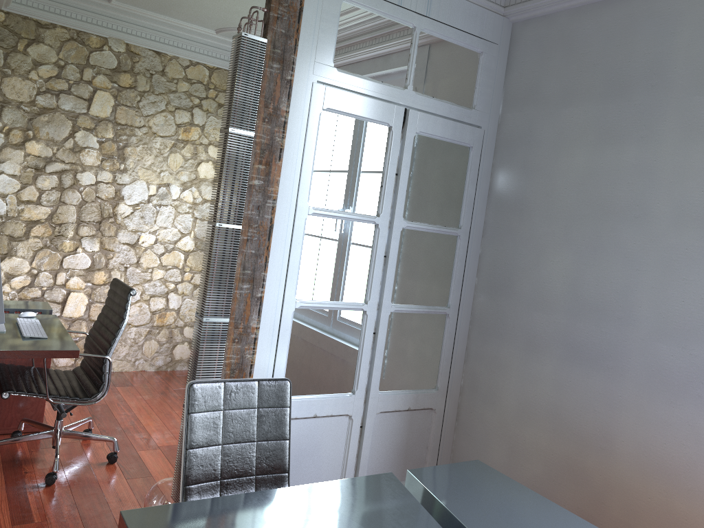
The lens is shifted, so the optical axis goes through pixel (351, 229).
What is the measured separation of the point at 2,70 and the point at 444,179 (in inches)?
140

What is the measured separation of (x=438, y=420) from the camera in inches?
131

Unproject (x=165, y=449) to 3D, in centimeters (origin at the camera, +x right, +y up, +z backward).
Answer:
(-117, -137, -381)

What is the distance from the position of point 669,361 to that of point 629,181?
78 centimetres

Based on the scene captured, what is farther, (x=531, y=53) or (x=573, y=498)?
(x=531, y=53)

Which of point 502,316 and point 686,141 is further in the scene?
point 502,316

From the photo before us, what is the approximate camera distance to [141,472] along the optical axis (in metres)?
3.45

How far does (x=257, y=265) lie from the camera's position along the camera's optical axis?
8.68ft

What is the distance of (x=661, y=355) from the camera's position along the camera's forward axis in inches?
97.9

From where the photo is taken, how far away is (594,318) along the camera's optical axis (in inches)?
109

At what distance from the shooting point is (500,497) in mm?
2205

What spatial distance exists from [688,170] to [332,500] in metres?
1.89

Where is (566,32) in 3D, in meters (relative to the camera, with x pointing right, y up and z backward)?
(1.08, 0.99, -3.05)

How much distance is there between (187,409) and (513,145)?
2122 mm

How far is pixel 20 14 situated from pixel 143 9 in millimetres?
895

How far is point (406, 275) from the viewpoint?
313 cm

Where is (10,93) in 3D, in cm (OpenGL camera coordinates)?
(-261, 104, -465)

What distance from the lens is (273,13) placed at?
8.47ft

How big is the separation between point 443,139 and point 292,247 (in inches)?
40.4

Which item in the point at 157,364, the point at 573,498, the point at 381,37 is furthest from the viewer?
the point at 157,364

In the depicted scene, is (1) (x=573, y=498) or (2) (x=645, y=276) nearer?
(2) (x=645, y=276)

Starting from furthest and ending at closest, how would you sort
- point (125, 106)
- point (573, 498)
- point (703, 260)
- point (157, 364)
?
1. point (157, 364)
2. point (125, 106)
3. point (573, 498)
4. point (703, 260)

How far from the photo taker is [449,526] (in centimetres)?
203
